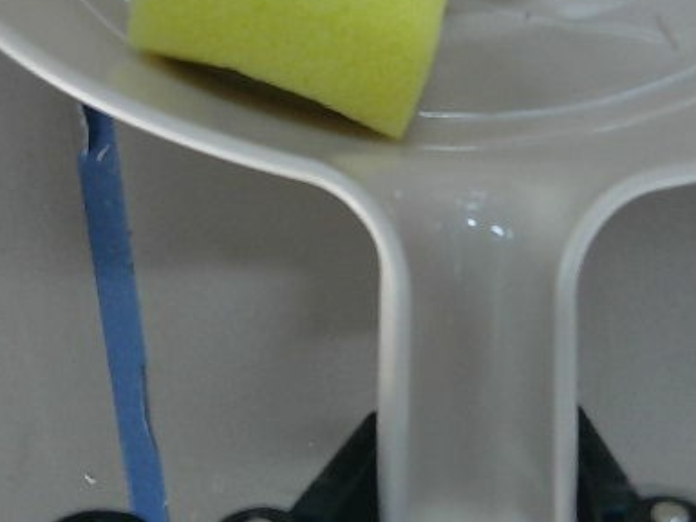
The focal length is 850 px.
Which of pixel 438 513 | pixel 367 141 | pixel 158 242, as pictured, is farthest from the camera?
pixel 158 242

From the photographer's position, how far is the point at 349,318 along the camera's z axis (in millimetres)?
227

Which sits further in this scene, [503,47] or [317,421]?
[317,421]

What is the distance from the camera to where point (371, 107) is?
0.533ft

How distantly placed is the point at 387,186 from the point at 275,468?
0.395 feet

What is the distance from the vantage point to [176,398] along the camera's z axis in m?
0.23

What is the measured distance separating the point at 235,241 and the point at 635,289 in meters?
0.11

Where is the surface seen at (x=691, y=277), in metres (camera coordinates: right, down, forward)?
(0.095, 0.005, 0.228)

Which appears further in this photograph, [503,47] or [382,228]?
[503,47]

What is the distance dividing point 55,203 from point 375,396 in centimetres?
9.7

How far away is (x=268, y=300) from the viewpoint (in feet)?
0.74

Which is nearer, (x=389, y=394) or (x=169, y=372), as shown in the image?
(x=389, y=394)

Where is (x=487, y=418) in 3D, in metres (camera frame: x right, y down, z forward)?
(0.023, 0.026, 0.137)

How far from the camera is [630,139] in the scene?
0.523 feet

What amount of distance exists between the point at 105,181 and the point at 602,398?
146 mm

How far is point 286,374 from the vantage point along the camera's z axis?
230mm

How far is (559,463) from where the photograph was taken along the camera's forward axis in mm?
128

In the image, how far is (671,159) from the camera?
0.14 metres

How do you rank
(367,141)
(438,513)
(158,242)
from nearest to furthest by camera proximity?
(438,513) → (367,141) → (158,242)

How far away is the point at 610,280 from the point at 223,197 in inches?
4.16

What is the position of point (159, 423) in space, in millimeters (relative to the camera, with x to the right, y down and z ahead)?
(-50, 44, 233)

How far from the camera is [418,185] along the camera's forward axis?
14.6 centimetres

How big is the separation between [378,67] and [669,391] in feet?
0.45
